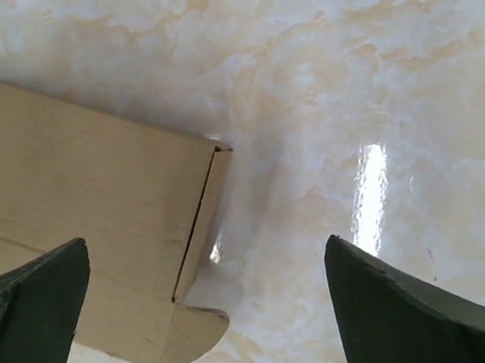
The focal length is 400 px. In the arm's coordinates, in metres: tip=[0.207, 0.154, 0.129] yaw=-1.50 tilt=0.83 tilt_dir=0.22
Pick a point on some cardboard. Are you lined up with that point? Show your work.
Cardboard: pixel (24, 170)
Spot straight below the gripper: (239, 211)
Gap right in the picture: about -0.121 m
Gap up in the picture: about 0.027 m
Picture right, in the arm's axes = (cos(yaw), sin(yaw)) = (cos(-1.50), sin(-1.50)) = (0.071, -0.997)
Picture up, in the arm's axes = (-sin(yaw), cos(yaw)) = (0.997, 0.071)
Move = gap right * picture right + gap up * picture up = -0.121 * (0.071, -0.997) + 0.027 * (0.997, 0.071) = (0.018, 0.123) m
Goal = tip + move = (0.207, 0.154) + (0.018, 0.123) = (0.225, 0.277) m
Distance to move = sqrt(0.018^2 + 0.123^2) = 0.124 m
Lined up (within 0.02 m)? 0.124 >= 0.02, so no
